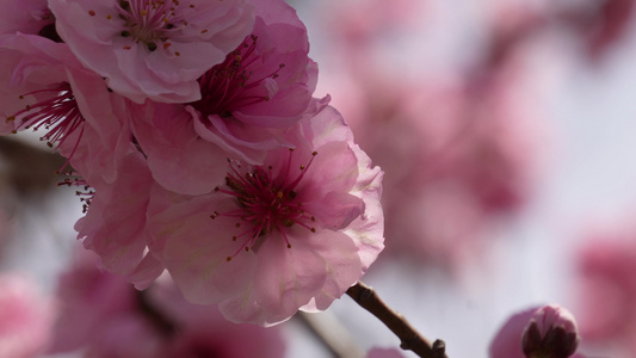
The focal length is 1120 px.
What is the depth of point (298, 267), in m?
0.184
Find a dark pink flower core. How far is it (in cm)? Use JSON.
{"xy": [265, 202], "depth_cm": 18.7}
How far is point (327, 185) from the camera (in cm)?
18.4
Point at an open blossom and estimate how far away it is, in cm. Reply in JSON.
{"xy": [275, 227], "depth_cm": 18.9}
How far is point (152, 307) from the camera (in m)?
0.245
